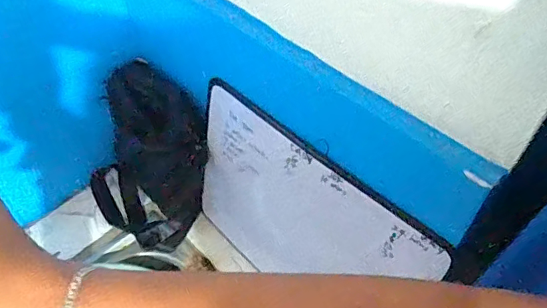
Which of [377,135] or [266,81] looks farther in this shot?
[266,81]

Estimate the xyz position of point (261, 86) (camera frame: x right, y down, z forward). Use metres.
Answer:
(-0.015, -0.084, 0.608)

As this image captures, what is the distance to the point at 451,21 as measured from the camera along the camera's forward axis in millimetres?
376

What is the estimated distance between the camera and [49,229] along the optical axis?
0.856 metres

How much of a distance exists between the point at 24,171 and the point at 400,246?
59.3 cm

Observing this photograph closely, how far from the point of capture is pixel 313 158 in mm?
596

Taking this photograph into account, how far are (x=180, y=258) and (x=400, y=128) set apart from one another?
0.499m

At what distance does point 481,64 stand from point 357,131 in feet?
0.549

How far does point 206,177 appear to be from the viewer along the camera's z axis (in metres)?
0.805

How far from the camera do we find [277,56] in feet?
1.825

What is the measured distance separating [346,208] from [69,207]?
54.8 centimetres

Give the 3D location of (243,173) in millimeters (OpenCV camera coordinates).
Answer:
(-44, 28, 725)

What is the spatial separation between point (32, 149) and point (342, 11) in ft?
1.862

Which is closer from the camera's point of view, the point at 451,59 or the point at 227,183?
the point at 451,59

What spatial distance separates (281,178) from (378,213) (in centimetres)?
15.1

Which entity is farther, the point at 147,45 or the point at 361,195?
the point at 147,45

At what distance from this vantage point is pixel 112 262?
0.827 m

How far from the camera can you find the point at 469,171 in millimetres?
442

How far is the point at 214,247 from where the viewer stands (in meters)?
0.833

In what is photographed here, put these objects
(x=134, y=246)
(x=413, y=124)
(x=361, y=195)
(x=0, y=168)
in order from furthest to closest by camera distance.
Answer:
(x=134, y=246) → (x=0, y=168) → (x=361, y=195) → (x=413, y=124)

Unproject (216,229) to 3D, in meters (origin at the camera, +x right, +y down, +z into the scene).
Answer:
(-0.099, 0.132, 0.845)

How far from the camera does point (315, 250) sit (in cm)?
68.8

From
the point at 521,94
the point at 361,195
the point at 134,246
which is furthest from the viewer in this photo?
the point at 134,246
